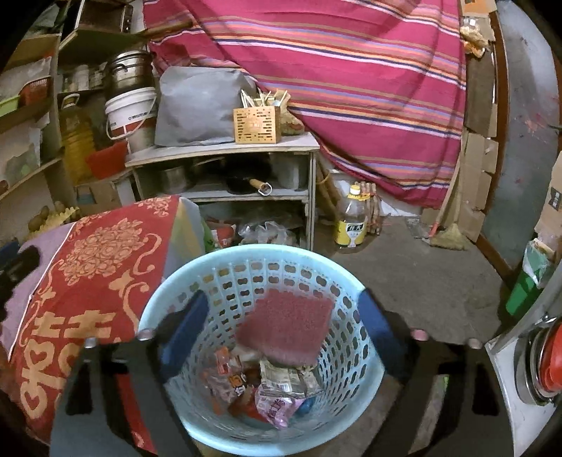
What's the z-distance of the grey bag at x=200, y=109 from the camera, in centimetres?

68.9

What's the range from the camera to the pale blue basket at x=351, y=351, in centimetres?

22.3

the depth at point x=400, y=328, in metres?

0.078

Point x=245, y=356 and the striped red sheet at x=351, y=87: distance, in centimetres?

110.4

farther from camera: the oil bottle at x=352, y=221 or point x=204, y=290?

oil bottle at x=352, y=221

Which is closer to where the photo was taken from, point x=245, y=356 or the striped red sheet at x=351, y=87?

point x=245, y=356

